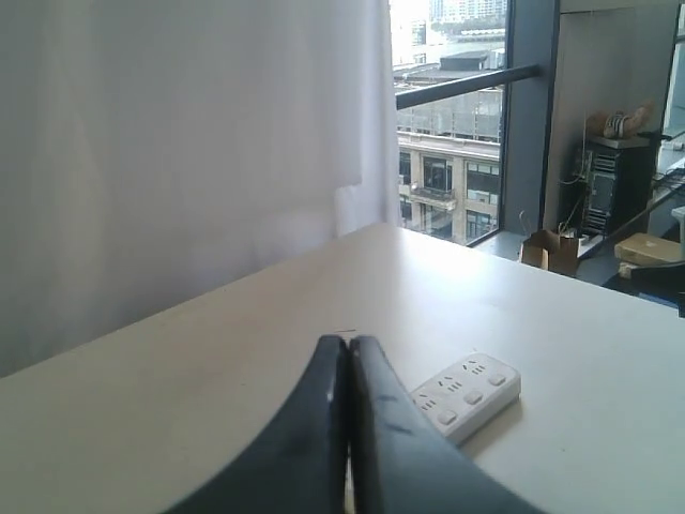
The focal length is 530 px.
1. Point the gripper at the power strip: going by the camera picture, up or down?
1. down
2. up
1
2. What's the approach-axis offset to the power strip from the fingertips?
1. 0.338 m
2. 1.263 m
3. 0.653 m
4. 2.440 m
1
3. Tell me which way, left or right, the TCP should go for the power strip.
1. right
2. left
1
